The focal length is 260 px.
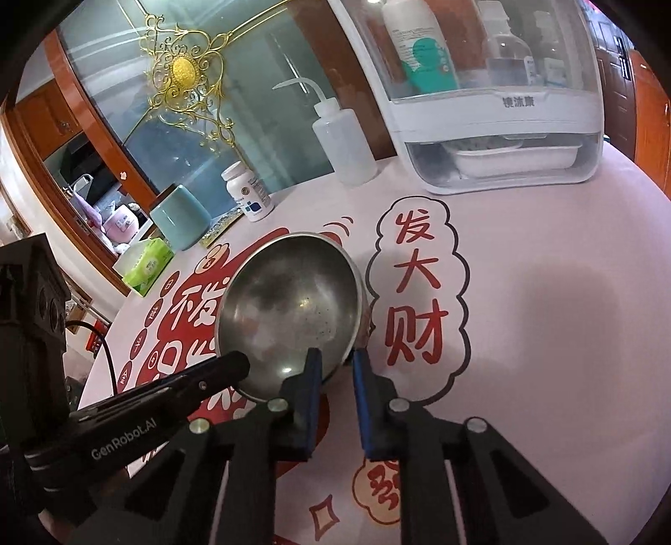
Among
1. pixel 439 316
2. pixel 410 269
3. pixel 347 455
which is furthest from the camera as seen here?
pixel 410 269

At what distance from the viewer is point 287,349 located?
0.171 metres

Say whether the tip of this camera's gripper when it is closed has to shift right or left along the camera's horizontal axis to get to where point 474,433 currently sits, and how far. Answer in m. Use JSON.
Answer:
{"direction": "right", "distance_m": 0.042}

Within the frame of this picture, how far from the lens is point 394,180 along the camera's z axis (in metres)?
0.313

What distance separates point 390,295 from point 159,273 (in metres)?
0.543

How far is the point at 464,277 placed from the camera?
0.182 meters

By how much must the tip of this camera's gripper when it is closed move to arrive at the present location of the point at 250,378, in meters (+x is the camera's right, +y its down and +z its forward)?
(-0.058, 0.023, 0.027)

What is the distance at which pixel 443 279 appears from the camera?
7.47 inches

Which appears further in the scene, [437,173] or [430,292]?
[437,173]

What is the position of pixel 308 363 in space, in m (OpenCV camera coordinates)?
(-0.012, 0.031, 0.105)

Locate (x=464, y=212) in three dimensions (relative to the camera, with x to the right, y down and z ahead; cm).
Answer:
(12.7, -7.6, 22.5)

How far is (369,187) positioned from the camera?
1.073 ft

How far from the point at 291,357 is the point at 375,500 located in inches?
4.29

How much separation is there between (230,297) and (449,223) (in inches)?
8.05

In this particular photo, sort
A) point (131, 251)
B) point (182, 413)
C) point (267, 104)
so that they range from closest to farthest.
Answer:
point (182, 413) < point (267, 104) < point (131, 251)

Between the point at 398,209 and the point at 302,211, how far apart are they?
0.491 ft

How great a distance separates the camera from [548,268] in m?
0.150

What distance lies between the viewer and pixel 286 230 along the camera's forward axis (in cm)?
34.4

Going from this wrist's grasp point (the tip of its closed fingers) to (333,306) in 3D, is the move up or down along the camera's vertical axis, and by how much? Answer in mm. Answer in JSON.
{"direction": "up", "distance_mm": 25}

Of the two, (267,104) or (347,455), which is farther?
(267,104)

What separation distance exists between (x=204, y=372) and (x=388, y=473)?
12.2cm

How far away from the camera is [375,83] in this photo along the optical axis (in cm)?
17.2

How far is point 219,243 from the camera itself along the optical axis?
42.6cm

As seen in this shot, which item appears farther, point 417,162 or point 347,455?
point 417,162

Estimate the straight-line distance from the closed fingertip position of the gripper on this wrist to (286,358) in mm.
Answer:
52

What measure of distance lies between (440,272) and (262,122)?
42.0 centimetres

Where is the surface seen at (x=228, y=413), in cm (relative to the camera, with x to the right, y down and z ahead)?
(-9.5, 10.9, 19.1)
